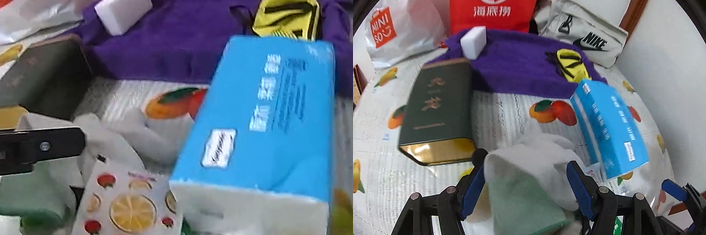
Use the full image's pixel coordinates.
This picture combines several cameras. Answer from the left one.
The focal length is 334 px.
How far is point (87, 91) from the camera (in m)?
0.357
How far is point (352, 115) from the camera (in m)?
0.266
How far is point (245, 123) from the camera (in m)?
0.194
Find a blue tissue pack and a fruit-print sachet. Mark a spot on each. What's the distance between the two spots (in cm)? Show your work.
Blue tissue pack: at (261, 135), depth ≈ 18.6 cm
Fruit-print sachet: at (130, 208), depth ≈ 20.3 cm
Gap across the image ≈ 9.0 cm
Depth gap = 20.3 - 18.6 = 1.7 cm
Total distance = √(gap across the image² + depth gap²) = √(9.0² + 1.7²) = 9.2 cm
